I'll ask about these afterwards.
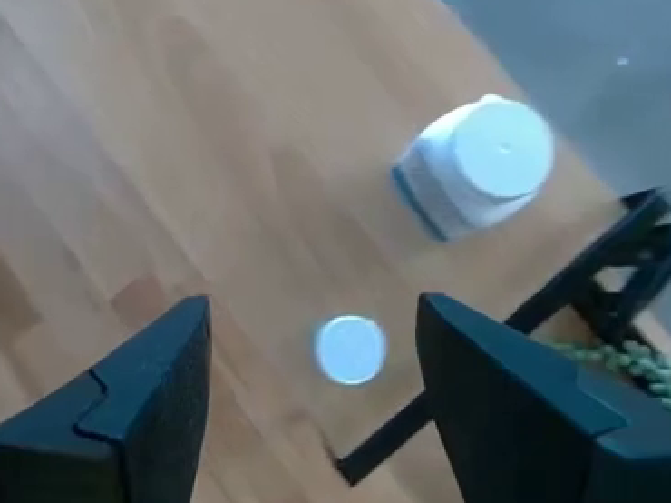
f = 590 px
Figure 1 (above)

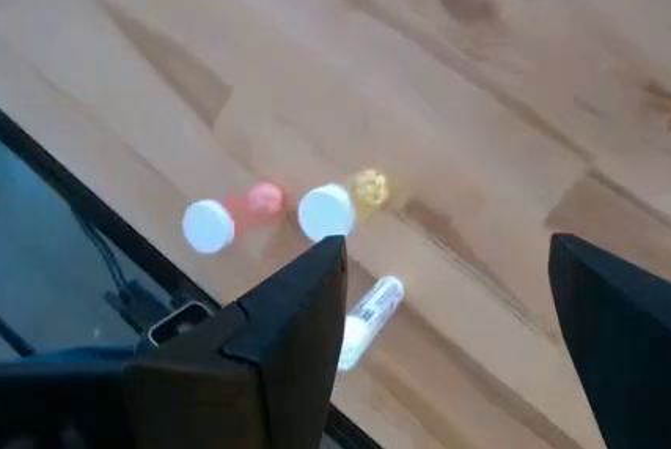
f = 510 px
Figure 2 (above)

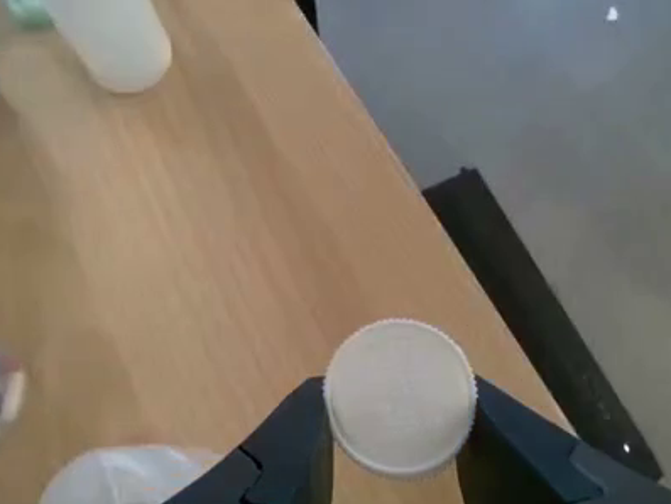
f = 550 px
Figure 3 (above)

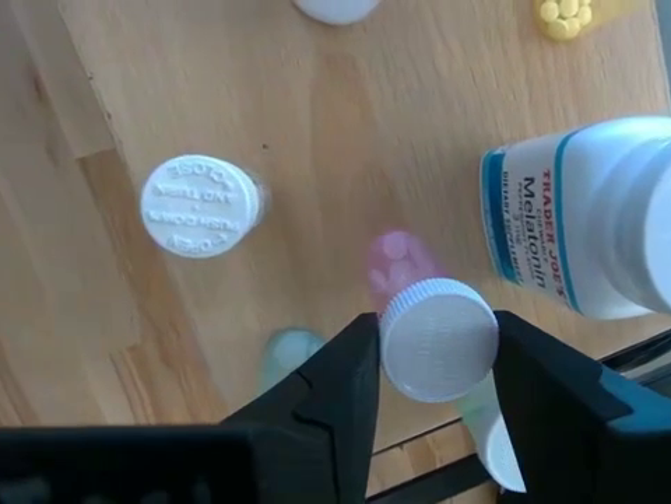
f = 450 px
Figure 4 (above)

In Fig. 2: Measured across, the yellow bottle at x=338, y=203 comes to 2.2 cm.
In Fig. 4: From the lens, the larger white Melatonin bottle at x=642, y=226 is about 8.5 cm away.
